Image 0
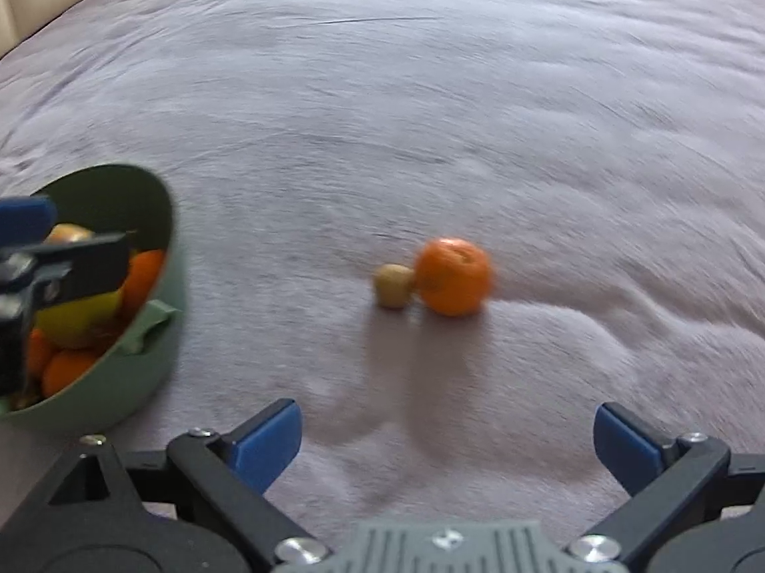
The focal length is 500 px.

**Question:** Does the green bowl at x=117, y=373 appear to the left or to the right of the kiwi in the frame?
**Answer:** left

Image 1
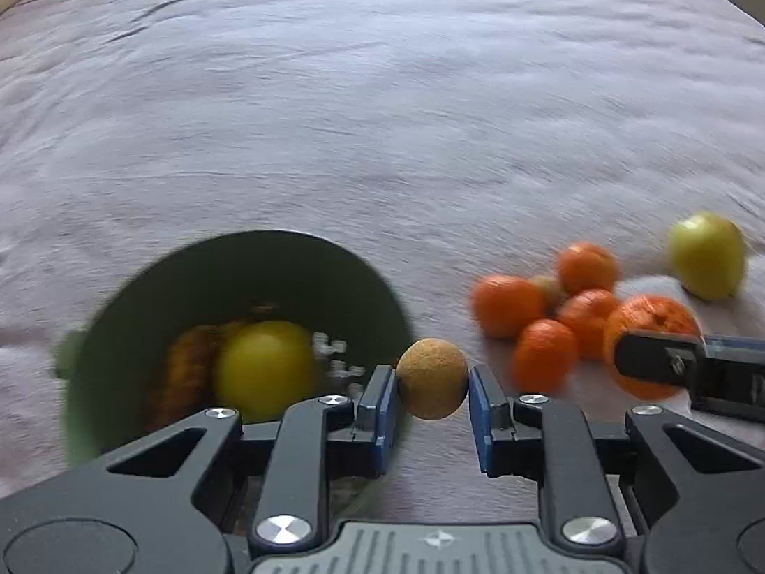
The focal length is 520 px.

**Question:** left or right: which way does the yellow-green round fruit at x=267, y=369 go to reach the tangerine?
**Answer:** right

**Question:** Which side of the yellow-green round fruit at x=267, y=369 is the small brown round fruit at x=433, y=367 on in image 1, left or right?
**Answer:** right

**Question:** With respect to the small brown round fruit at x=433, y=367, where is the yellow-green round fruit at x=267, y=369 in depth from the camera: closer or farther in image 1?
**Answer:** farther

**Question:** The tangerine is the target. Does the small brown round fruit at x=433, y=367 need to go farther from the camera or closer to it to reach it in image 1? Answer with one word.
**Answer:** farther

